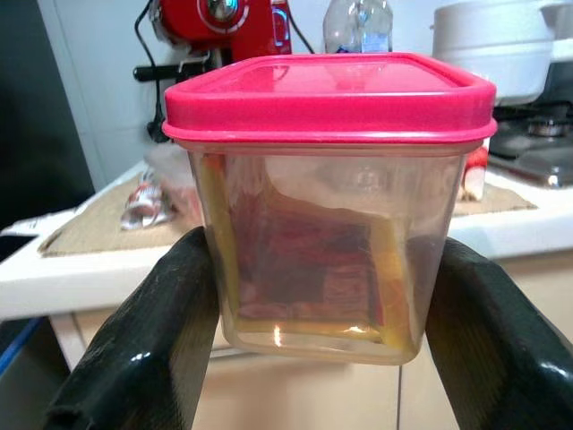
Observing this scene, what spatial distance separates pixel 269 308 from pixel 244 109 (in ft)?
0.173

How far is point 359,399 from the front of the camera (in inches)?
14.23

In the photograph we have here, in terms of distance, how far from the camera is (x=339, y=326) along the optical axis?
0.310 ft

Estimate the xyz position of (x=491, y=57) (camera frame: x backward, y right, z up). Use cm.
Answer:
(-58.5, 32.6, 24.7)

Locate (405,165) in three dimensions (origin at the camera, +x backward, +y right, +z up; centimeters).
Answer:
(-6.5, 2.1, 0.8)

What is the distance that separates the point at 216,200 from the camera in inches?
2.93

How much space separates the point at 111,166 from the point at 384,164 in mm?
843

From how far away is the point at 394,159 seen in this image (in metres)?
0.065

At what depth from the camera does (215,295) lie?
0.294 ft

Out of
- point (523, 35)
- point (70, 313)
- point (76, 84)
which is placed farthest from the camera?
point (76, 84)

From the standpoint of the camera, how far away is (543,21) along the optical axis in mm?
570

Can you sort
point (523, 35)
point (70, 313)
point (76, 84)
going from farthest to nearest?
point (76, 84) → point (523, 35) → point (70, 313)

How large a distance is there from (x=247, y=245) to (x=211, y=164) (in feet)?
0.068

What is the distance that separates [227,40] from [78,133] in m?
0.421

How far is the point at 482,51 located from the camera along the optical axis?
0.589m

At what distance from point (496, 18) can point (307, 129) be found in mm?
666

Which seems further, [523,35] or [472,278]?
[523,35]

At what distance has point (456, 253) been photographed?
0.261 feet

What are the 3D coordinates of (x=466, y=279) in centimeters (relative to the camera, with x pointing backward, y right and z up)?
(-7.2, 3.5, -1.3)

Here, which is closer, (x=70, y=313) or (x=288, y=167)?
(x=288, y=167)

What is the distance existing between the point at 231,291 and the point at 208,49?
585mm

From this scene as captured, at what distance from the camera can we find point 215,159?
0.227ft

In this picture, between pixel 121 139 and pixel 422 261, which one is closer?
pixel 422 261
